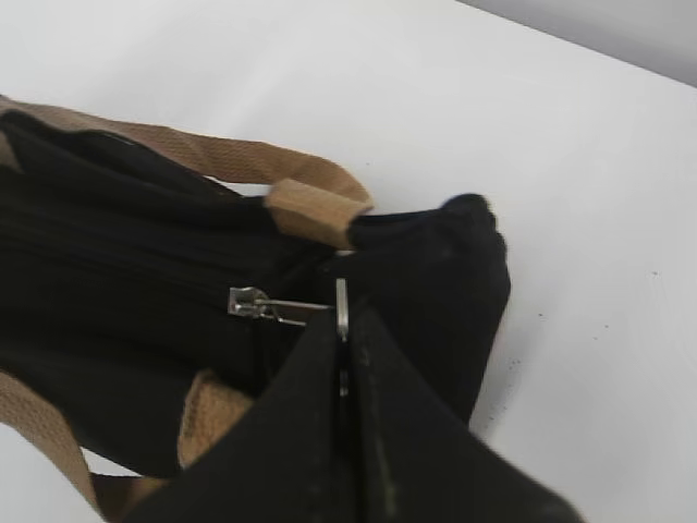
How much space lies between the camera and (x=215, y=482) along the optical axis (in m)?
0.06

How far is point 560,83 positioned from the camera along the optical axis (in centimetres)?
35.0

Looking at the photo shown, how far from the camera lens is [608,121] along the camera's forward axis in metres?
0.34

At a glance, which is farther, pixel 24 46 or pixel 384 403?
pixel 24 46

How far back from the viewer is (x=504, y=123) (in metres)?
0.35

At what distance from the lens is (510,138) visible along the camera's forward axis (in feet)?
1.14

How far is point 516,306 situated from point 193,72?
0.30m

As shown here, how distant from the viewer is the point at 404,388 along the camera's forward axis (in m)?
0.09

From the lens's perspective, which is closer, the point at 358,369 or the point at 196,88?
the point at 358,369

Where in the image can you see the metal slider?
(248, 302)

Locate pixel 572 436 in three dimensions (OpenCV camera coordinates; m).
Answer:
(0.117, 0.103, 0.284)

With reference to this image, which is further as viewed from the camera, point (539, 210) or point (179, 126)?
point (179, 126)

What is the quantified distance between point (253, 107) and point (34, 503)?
11.84 inches

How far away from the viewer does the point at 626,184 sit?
0.32m

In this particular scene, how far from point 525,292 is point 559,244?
0.04 m

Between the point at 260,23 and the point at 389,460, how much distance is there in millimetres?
412

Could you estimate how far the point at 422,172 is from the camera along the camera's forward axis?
35.3 centimetres

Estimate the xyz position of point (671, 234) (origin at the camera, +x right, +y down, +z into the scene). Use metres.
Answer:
(0.182, -0.004, 0.306)
